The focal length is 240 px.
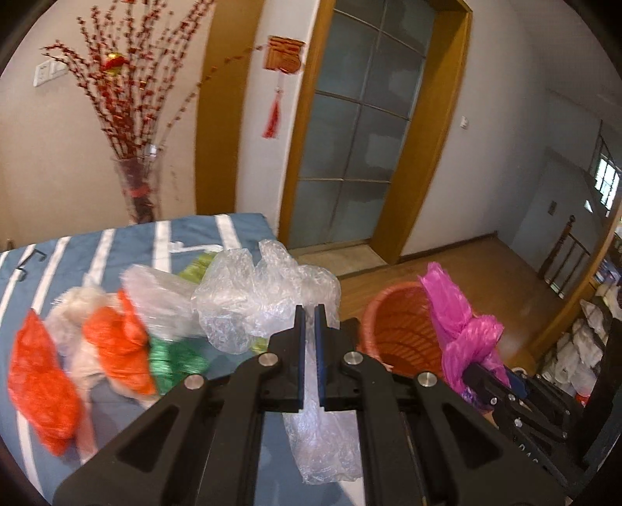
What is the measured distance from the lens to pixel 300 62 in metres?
0.283

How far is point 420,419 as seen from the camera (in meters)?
0.052

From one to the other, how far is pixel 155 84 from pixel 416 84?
155.2cm

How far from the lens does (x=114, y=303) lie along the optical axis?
8.66 inches

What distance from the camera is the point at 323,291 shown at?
5.46 inches

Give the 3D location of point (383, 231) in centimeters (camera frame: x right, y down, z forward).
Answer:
(56.4, -17.8, 176.7)

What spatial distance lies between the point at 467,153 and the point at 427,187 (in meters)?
0.560

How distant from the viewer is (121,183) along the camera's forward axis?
15.13 inches

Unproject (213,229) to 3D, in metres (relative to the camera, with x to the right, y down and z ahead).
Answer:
(-0.188, -0.050, 0.440)

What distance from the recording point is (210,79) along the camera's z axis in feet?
1.806

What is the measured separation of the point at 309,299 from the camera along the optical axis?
0.441 ft

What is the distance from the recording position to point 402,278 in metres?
1.661

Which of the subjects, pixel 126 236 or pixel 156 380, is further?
pixel 126 236

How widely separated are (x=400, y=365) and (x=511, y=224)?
3973 mm

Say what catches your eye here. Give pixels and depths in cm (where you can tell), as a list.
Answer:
- table (128, 241): 35.7 cm
- clear bag (268, 299)

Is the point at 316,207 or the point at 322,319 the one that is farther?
the point at 316,207

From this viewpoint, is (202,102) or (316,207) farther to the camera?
(316,207)

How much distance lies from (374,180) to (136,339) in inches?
63.33
